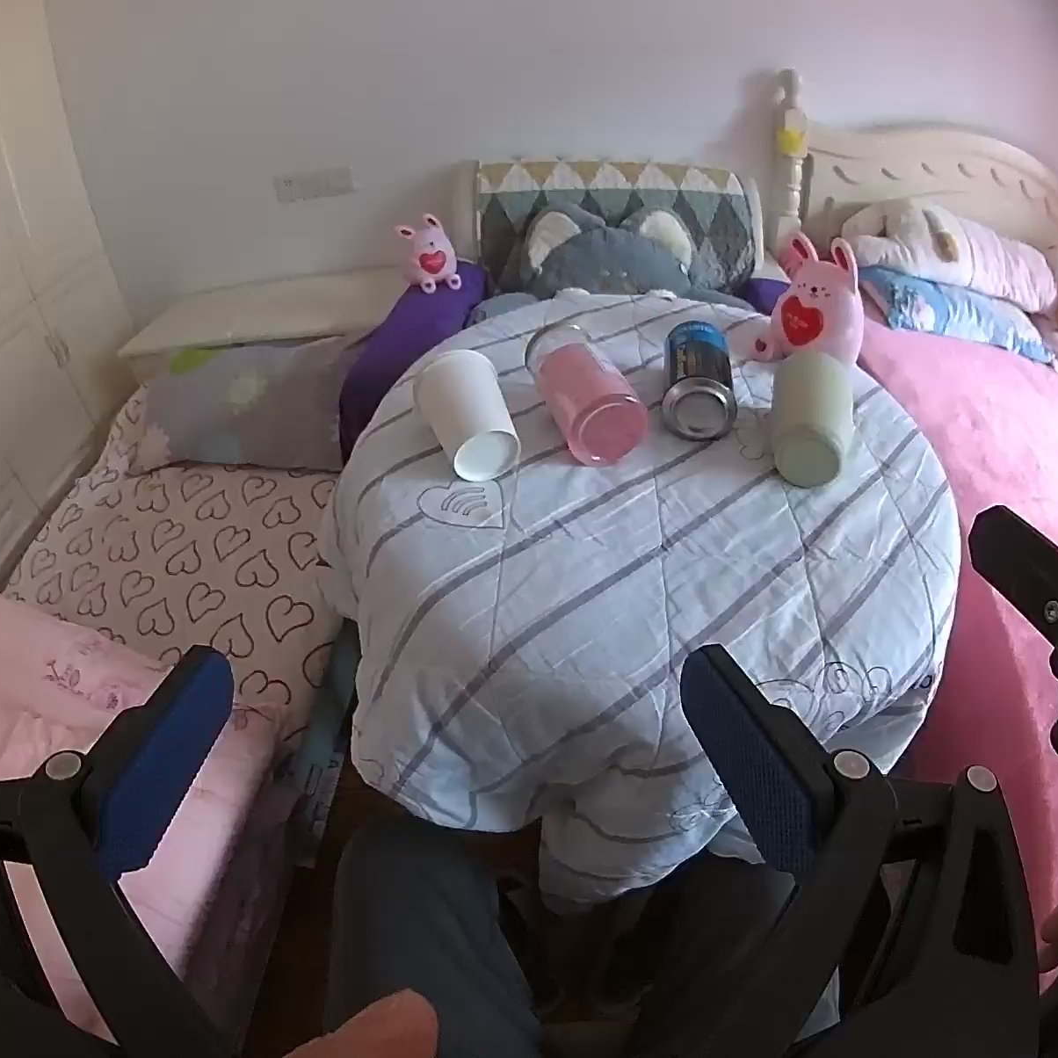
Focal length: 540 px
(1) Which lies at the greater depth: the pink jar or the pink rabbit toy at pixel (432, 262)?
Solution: It's the pink rabbit toy.
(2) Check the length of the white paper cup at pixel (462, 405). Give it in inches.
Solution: Around 4.2 in, longest side.
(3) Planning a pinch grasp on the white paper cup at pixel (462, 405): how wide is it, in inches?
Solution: roughly 2.3 in
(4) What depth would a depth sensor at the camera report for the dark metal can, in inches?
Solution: The dark metal can sits about 15.8 in away.
